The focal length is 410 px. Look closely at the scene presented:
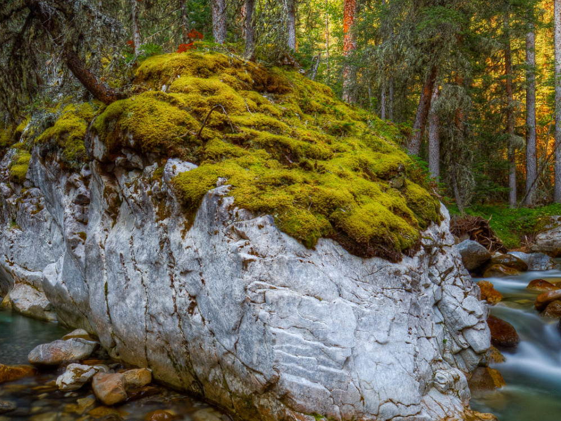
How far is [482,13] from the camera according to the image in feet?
55.8

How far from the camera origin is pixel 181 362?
18.0 feet

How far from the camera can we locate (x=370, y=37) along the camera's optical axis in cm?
1841

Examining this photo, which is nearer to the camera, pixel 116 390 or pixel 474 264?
pixel 116 390

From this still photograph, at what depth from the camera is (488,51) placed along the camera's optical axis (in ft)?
55.3

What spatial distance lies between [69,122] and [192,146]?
3969 mm

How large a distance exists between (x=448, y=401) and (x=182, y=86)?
6007 millimetres

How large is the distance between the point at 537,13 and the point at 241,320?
22.6 m

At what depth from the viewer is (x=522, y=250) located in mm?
17341

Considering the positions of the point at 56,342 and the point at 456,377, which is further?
the point at 56,342

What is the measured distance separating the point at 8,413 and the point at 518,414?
686 cm

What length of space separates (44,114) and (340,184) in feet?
21.6

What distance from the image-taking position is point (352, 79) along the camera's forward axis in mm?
17011

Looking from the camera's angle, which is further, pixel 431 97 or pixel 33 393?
pixel 431 97

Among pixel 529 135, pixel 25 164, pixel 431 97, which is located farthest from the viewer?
pixel 529 135

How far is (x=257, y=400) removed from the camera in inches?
182

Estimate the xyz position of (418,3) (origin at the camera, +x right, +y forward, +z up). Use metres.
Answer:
(4.62, 16.02, 7.20)

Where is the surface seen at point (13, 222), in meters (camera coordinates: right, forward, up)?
(-7.21, 10.12, -0.30)

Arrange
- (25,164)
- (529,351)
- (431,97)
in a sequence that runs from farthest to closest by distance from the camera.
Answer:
(431,97) → (25,164) → (529,351)

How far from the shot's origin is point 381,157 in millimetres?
7468

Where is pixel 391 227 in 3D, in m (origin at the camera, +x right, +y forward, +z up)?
(1.42, 5.83, -0.24)

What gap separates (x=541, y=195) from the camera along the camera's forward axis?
890 inches

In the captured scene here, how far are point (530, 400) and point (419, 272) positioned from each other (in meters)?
2.64
